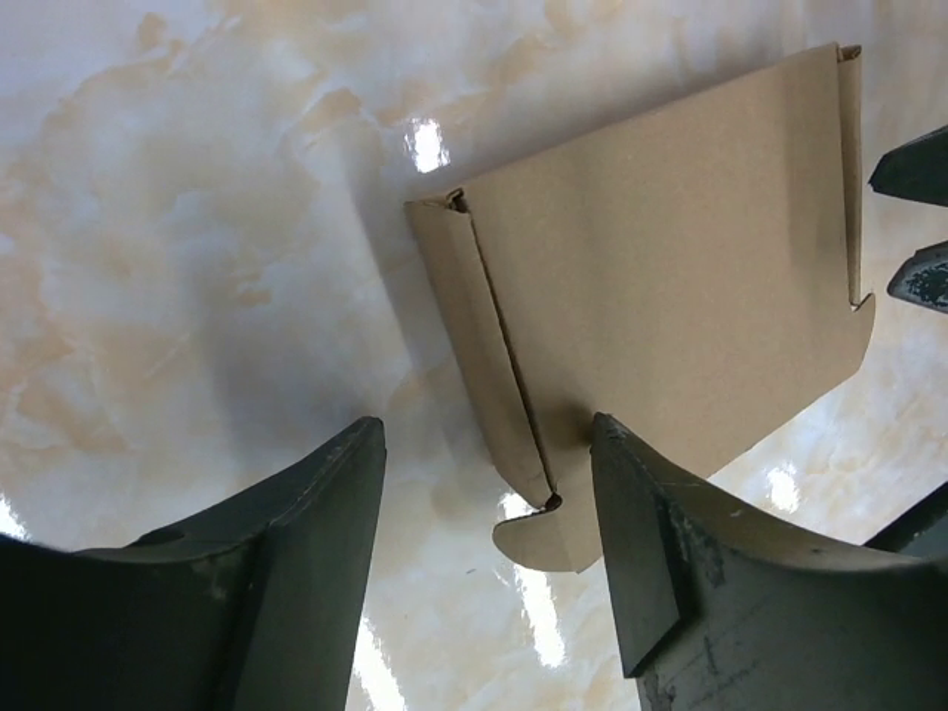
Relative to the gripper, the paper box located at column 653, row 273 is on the right.
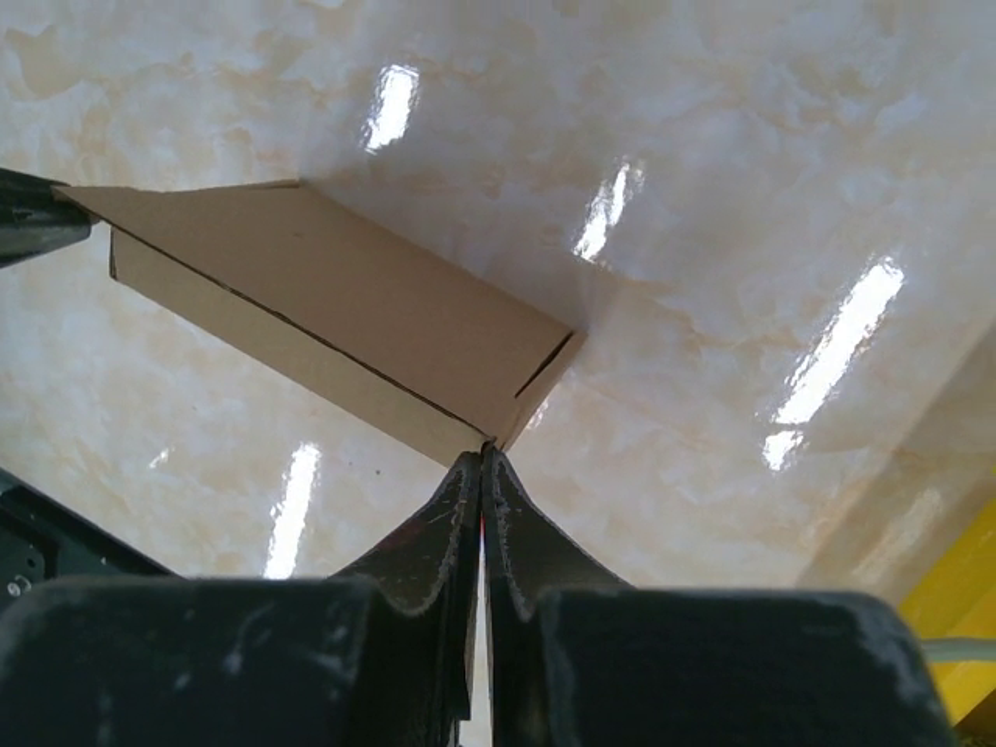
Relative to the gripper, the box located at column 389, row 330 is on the left.
